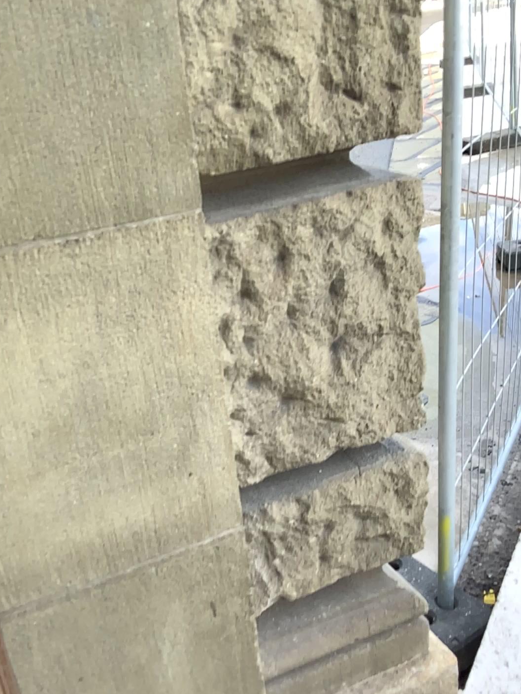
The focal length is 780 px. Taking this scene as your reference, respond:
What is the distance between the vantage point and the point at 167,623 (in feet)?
4.00

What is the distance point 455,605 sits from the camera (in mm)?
2136

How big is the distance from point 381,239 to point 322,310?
145 mm

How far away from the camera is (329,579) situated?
1.44 m

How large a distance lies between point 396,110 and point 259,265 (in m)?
0.31

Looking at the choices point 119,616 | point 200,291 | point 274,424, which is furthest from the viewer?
point 274,424

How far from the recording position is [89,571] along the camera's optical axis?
3.70 feet

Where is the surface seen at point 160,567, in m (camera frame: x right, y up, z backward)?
(-0.15, -0.33, -1.18)

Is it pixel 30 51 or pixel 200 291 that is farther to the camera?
pixel 200 291

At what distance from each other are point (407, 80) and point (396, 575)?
99 cm

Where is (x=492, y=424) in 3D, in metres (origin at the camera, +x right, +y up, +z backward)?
(0.95, -0.32, -3.23)

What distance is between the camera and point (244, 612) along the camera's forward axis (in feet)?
4.22

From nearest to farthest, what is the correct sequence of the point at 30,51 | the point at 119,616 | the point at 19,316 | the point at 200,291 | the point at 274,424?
the point at 30,51 < the point at 19,316 < the point at 200,291 < the point at 119,616 < the point at 274,424

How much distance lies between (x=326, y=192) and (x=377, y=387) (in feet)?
1.16

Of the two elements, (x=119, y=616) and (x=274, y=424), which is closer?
(x=119, y=616)

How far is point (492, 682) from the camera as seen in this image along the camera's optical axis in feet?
5.58

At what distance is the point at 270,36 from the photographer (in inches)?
40.9

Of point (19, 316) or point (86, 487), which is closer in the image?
point (19, 316)

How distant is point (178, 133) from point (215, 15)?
0.54ft

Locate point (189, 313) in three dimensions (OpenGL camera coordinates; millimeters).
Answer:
(-96, 45, -1057)

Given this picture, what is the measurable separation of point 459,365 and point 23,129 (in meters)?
1.33

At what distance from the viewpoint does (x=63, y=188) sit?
928 mm

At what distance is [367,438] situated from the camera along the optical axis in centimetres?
136
